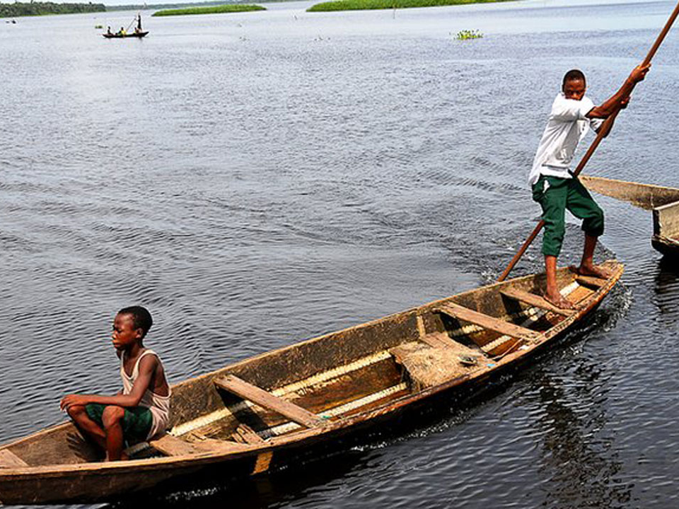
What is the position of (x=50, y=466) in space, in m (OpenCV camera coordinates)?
(-1.65, 1.21, 4.87)

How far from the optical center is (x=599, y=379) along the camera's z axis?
25.3ft

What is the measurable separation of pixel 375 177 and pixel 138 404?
10216mm

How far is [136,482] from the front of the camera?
209 inches

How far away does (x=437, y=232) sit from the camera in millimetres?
11909

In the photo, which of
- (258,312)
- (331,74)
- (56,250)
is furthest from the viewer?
(331,74)

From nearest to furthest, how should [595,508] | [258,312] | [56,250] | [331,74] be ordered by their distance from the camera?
[595,508]
[258,312]
[56,250]
[331,74]

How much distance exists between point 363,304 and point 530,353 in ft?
8.76

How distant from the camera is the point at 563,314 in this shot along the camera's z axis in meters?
7.90

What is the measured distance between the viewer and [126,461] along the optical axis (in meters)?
5.12

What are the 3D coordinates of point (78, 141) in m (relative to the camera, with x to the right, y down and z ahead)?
(-5.99, -2.59, 19.57)

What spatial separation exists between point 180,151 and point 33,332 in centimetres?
968

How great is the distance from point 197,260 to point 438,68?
21068 mm

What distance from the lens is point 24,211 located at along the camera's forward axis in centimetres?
1380

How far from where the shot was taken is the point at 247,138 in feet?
63.7

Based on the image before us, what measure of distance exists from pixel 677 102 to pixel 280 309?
15.0m

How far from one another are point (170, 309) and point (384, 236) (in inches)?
138

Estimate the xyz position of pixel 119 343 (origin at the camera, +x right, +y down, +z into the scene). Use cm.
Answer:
(-137, 56, 532)

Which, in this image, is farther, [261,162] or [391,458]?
[261,162]

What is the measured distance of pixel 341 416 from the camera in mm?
6779

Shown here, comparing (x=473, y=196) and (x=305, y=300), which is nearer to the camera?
(x=305, y=300)

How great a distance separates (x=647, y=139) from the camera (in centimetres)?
1733

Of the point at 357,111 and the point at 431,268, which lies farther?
the point at 357,111
